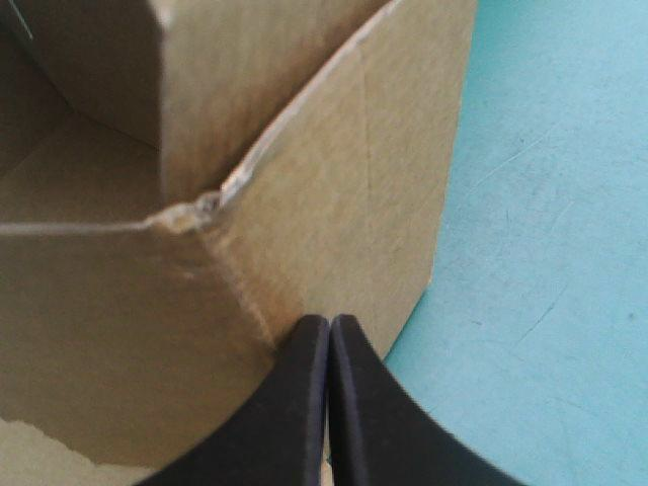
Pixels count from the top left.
pixel column 399, row 456 or the box @ column 380, row 182 nearer camera = pixel column 399, row 456
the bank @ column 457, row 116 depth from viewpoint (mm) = bank not visible
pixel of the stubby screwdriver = not in frame
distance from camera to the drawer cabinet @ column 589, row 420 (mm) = drawer cabinet not visible
